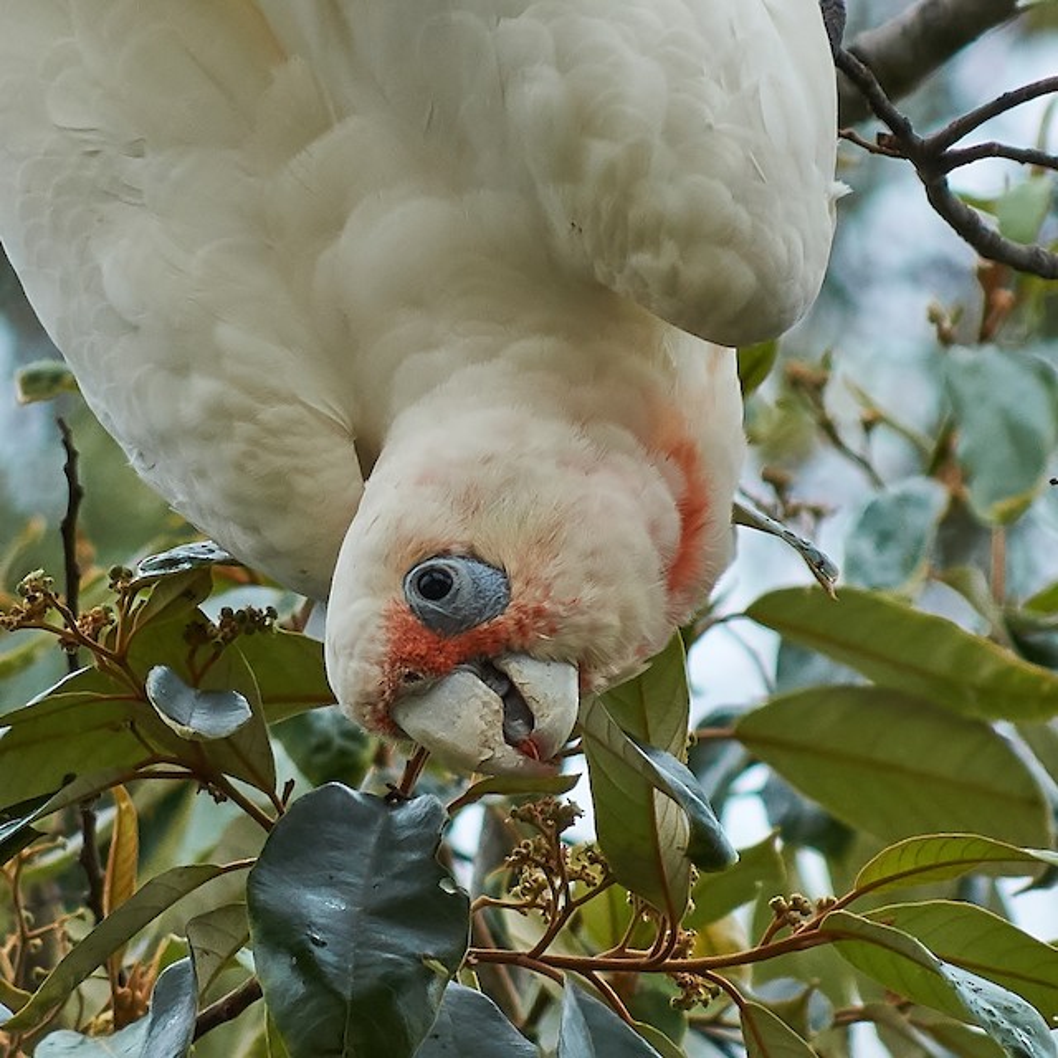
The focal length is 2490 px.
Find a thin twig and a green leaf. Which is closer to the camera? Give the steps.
Thin twig: at (71, 531), depth ≈ 47.8 cm
Green leaf: at (896, 766), depth ≈ 54.1 cm
Compare the depths: 47.8 < 54.1
Closer to the camera: thin twig
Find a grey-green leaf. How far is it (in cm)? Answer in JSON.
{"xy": [1002, 425], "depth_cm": 59.1}
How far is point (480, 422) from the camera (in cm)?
44.9
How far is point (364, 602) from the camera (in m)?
0.44
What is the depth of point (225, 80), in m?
0.45
